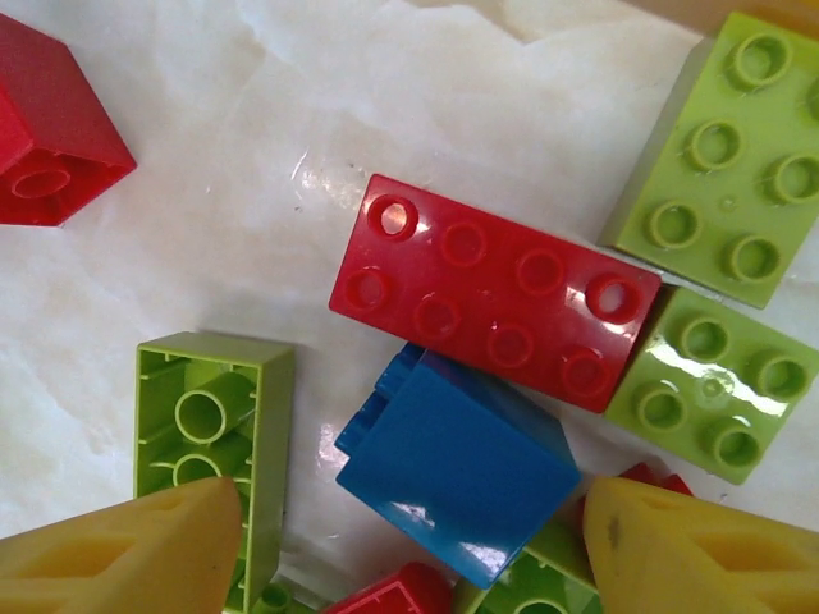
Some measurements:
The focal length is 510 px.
In the camera image, is the red eight-stud brick near [494, 292] up or down from the blue brick near [461, 461]? up
If the gripper heads right from where it is now, is it moving away from the red eight-stud brick near [494, 292]? Write 1 for yes and 0 for no. 0
